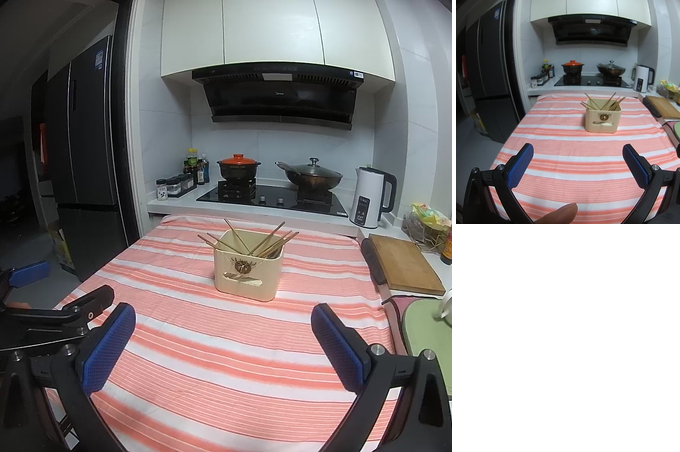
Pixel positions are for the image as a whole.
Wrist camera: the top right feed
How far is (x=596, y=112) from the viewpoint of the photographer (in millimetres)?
408

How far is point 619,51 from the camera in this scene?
1015mm

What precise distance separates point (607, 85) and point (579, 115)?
1.569 ft

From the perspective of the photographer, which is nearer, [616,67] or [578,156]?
[578,156]

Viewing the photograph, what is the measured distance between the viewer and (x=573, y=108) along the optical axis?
652 mm

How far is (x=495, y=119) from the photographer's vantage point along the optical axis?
1154 millimetres

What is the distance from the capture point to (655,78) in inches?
27.30

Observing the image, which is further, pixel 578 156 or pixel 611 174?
pixel 578 156

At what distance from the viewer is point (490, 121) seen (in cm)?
120.6

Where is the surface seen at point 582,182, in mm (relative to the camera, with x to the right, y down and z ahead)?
(39, 213, 271)

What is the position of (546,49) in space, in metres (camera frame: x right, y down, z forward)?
(-0.286, -0.776, 1.146)

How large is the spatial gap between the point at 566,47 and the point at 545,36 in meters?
0.305

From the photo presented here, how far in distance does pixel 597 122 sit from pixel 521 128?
37.5 cm

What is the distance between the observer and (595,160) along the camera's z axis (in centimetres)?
33.5

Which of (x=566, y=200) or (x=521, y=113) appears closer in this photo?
(x=566, y=200)

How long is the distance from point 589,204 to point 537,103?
693mm

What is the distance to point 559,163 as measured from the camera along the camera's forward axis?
33.7 centimetres
